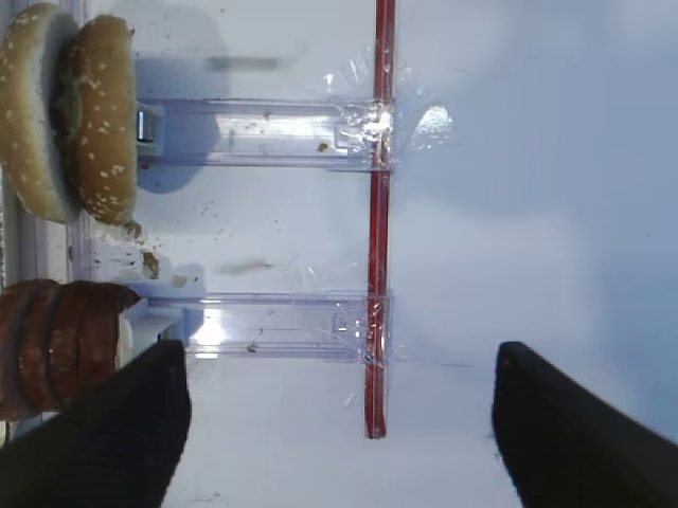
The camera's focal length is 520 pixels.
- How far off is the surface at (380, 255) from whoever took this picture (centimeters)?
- Approximately 29.0 cm.
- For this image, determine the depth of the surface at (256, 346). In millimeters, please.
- Approximately 294 mm.
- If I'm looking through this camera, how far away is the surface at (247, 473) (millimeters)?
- Approximately 301 mm.
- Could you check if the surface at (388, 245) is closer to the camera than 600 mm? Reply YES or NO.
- YES.
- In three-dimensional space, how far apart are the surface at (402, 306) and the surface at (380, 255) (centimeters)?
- Approximately 3.1 cm.
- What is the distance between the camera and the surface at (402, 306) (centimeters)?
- Approximately 29.2 cm.
